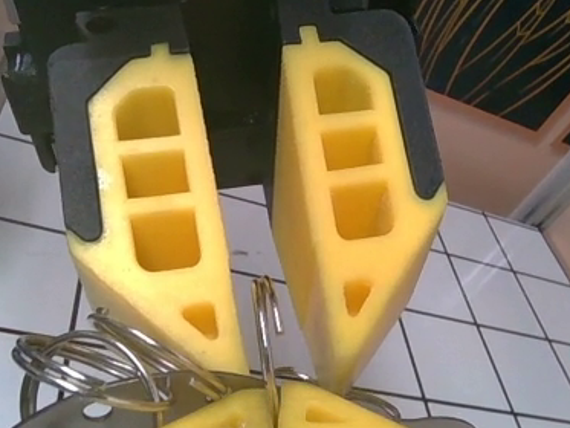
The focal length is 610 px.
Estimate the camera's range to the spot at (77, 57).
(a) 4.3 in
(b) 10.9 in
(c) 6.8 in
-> (a) 4.3 in
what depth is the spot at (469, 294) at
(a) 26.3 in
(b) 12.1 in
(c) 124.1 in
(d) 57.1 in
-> (a) 26.3 in
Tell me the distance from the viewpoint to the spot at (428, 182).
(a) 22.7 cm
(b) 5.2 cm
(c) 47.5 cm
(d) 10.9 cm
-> (d) 10.9 cm
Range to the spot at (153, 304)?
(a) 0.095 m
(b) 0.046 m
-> (a) 0.095 m
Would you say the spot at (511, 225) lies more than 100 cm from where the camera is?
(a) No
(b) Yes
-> (a) No
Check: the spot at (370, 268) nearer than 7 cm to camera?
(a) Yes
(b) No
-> (b) No
